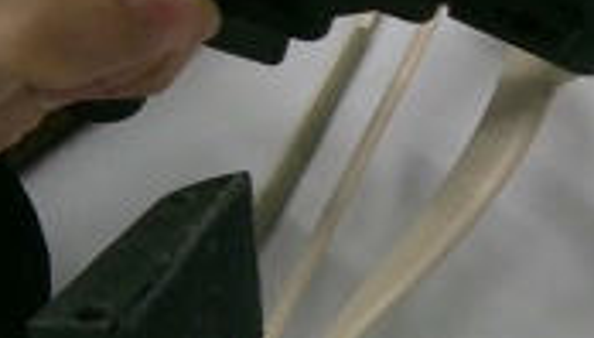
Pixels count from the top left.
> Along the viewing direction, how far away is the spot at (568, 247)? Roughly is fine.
19 centimeters.
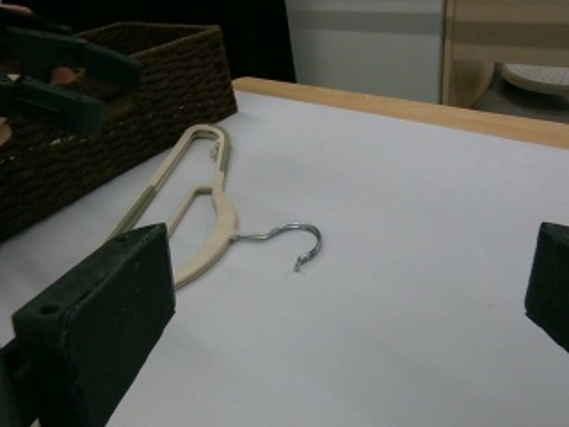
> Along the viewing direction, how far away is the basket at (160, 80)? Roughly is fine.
48 centimeters.
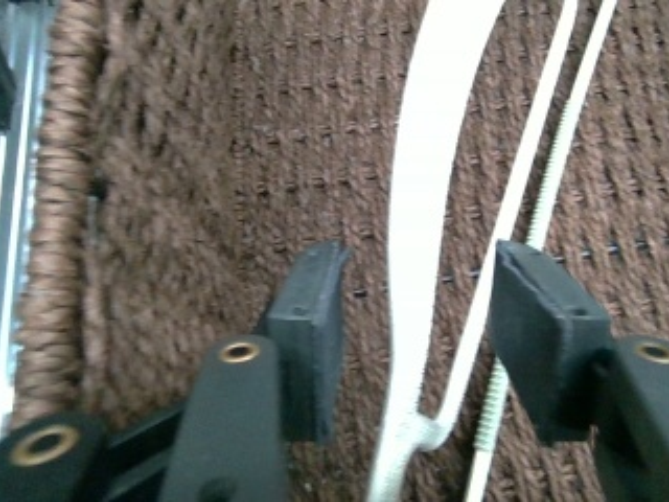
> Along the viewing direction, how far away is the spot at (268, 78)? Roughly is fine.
22 centimeters.
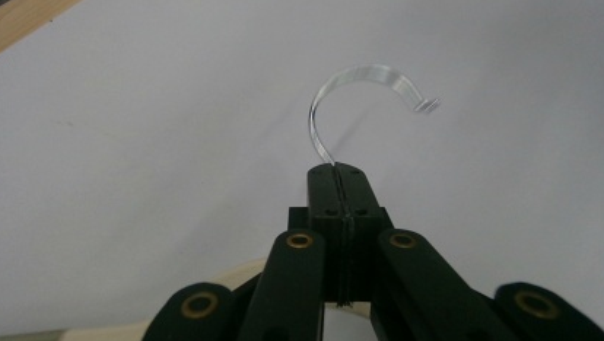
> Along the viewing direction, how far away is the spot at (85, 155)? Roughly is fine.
19 centimeters.
